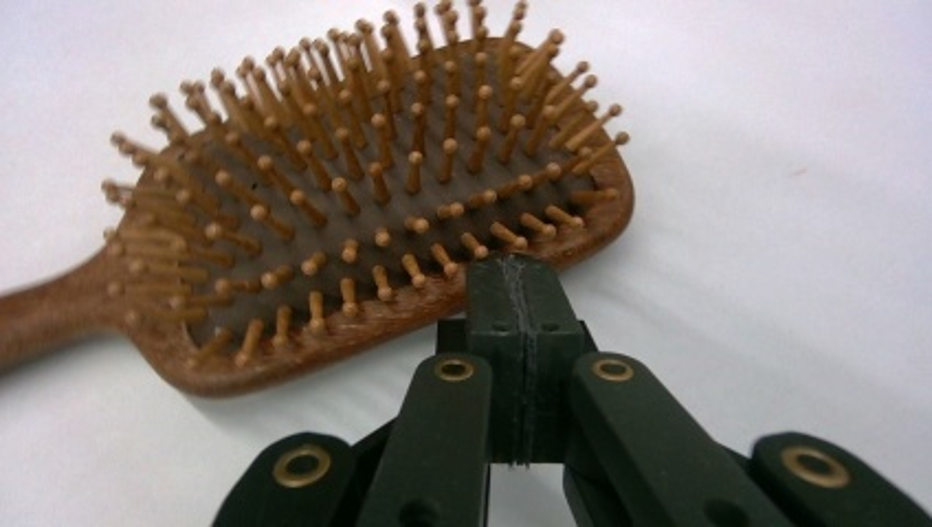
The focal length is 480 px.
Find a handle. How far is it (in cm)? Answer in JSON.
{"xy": [60, 310], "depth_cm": 12.4}
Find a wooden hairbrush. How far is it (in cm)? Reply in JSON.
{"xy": [390, 159], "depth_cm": 11.2}
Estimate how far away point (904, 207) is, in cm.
13.6
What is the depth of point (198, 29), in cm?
18.5
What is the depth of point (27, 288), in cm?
12.9
